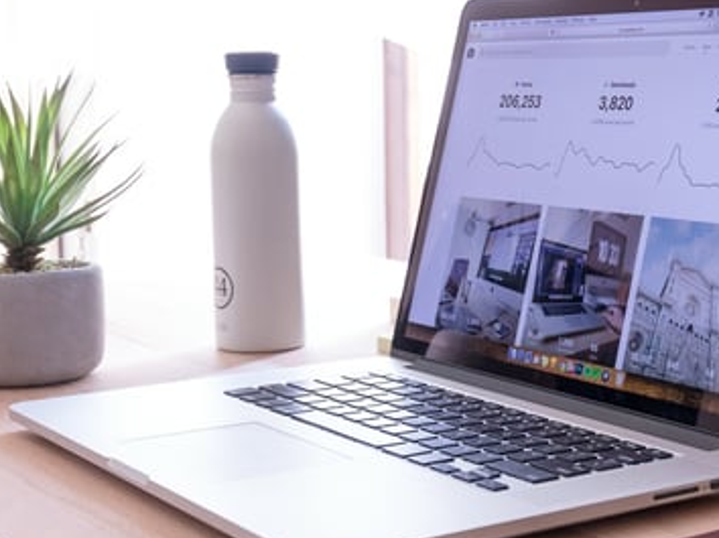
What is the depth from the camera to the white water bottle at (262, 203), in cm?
105.7
